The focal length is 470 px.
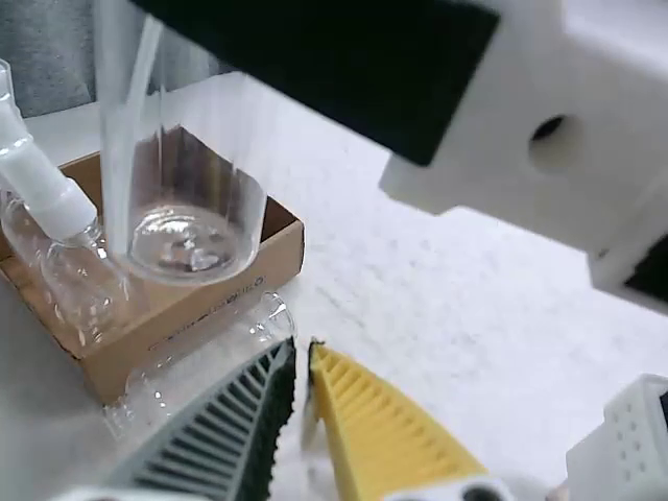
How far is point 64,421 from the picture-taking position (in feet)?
0.868

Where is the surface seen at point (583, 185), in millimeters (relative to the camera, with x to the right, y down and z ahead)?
(42, -11, 79)

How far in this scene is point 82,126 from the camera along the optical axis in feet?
1.552

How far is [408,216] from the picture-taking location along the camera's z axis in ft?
1.241

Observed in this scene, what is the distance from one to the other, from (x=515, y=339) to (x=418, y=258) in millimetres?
87

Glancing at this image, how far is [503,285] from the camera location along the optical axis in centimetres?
33.8

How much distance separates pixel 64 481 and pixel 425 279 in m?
0.247

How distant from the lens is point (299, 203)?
0.382 m

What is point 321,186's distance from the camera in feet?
1.299

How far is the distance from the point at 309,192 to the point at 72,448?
23.8cm

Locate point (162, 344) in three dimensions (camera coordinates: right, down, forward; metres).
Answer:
(-0.103, 0.055, 0.281)

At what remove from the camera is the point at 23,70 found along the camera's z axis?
0.458 m

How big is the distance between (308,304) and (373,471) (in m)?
0.240

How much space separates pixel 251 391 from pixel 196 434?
0.018 metres

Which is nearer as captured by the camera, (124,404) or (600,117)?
(600,117)

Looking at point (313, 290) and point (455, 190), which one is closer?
point (455, 190)

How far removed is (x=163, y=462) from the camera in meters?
0.081

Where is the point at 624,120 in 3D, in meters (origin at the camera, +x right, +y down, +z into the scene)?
(0.043, -0.020, 0.070)

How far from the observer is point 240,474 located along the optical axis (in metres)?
0.082

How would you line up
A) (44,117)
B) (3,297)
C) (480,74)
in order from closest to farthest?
1. (480,74)
2. (3,297)
3. (44,117)

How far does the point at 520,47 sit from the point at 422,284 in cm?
27.7

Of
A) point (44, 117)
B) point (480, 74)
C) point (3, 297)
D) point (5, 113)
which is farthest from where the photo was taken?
point (44, 117)

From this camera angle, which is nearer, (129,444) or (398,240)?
(129,444)
